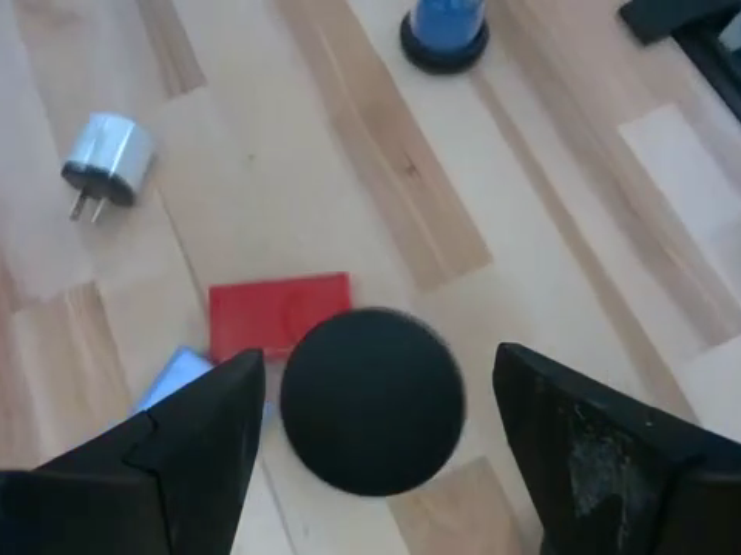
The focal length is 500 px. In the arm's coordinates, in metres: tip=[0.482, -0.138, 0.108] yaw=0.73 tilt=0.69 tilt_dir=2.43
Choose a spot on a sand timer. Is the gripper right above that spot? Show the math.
Sand timer: pixel (372, 403)
Going straight down, the gripper lands at: (387, 378)
Gap right in the picture ≈ -0.003 m
Gap up in the picture ≈ -0.007 m
Picture right, in the arm's axes = (cos(yaw), sin(yaw)) = (cos(0.73), sin(0.73)) = (0.745, 0.667)
Picture up, in the arm's axes = (-sin(yaw), cos(yaw)) = (-0.667, 0.745)
Move = gap right * picture right + gap up * picture up = -0.003 * (0.745, 0.667) + (-0.007) * (-0.667, 0.745) = (0.002, -0.007) m
Goal = tip + move = (0.482, -0.138) + (0.002, -0.007) = (0.484, -0.145) m
Distance to move = sqrt(0.002^2 + (-0.007)^2) = 0.007 m
Lined up (within 0.02 m)? 0.007 < 0.02, so yes
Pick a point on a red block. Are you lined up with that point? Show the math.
Red block: pixel (280, 315)
Going straight down, the gripper lands at: (387, 378)
Gap right in the picture ≈ -0.046 m
Gap up in the picture ≈ 0.039 m
Picture right, in the arm's axes = (cos(yaw), sin(yaw)) = (cos(0.73), sin(0.73)) = (0.745, 0.667)
Picture up, in the arm's axes = (-sin(yaw), cos(yaw)) = (-0.667, 0.745)
Move = gap right * picture right + gap up * picture up = -0.046 * (0.745, 0.667) + 0.039 * (-0.667, 0.745) = (-0.060, -0.002) m
Goal = tip + move = (0.482, -0.138) + (-0.060, -0.002) = (0.422, -0.140) m
Distance to move = sqrt((-0.060)^2 + (-0.002)^2) = 0.060 m
Lined up (within 0.02 m)? 0.060 >= 0.02, so no
